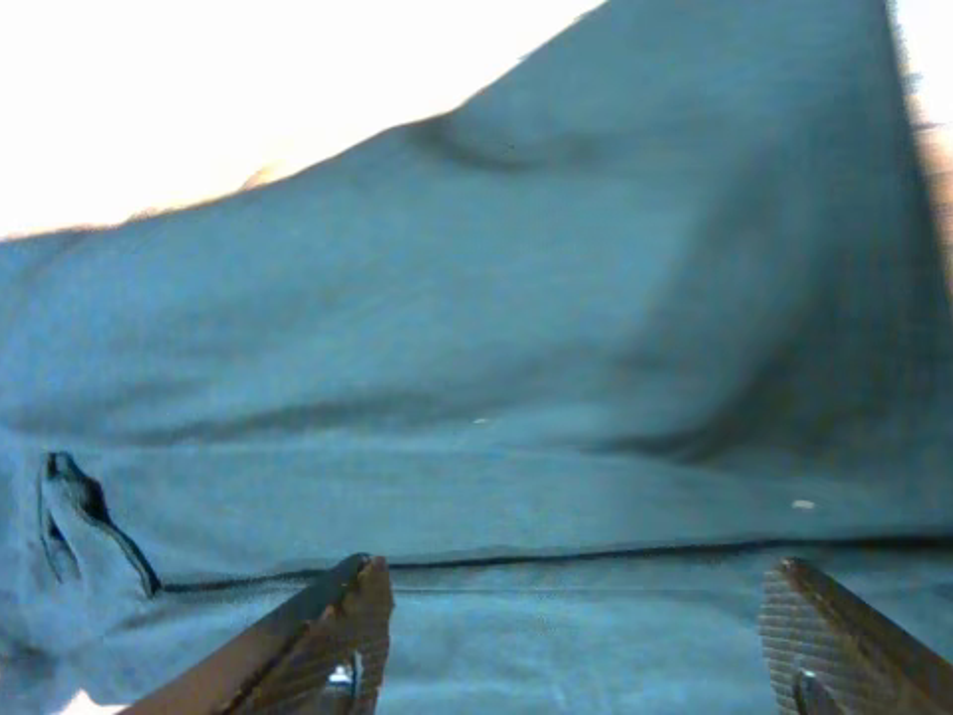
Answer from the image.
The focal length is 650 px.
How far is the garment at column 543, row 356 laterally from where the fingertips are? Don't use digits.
Left: one centimetre
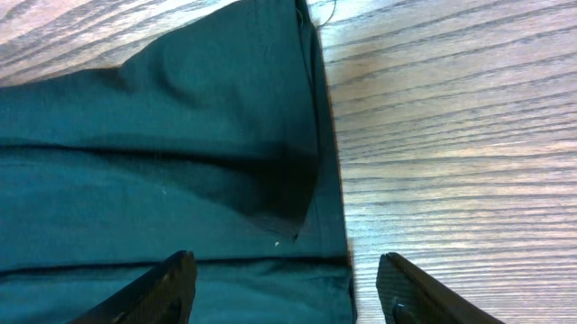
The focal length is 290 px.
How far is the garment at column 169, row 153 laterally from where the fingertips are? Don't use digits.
Left: eight centimetres
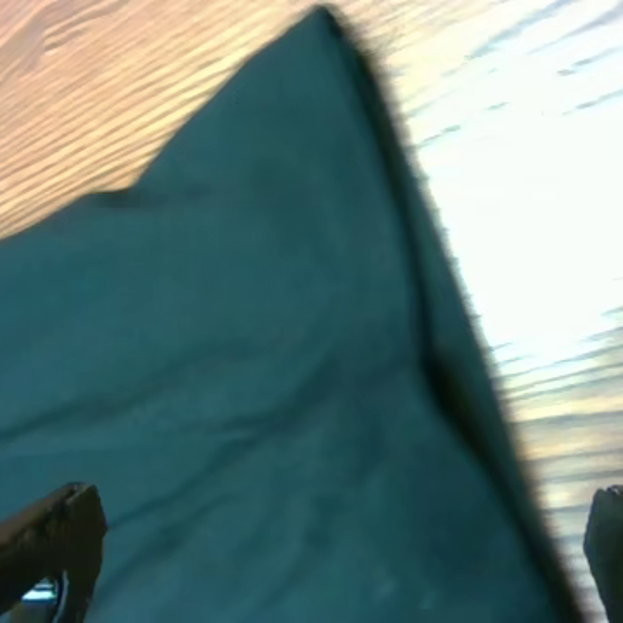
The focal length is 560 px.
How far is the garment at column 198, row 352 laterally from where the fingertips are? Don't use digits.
Left: six centimetres
